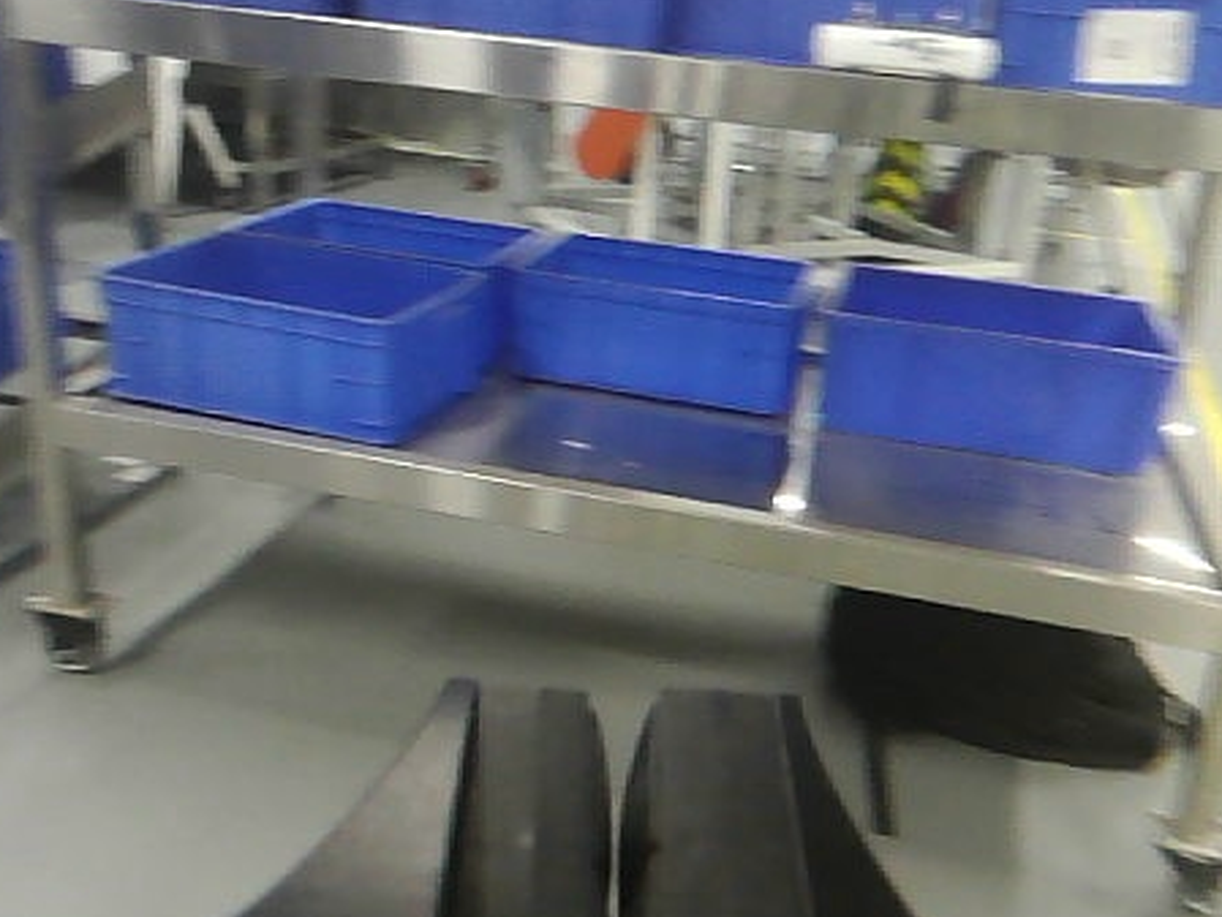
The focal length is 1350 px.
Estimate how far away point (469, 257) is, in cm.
211.2
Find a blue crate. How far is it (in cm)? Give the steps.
Pixel: (1002, 368)
Edges: (830, 340), (1165, 394)
Apparent span = √((1165 - 830)² + (394 - 340)²) = 339 px
True span ≈ 42.1 cm
Distance = focal length · true span / apparent span = 1350 · 42.1 / 339 = 167.7 cm
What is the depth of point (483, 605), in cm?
207.4
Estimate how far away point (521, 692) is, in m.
0.116
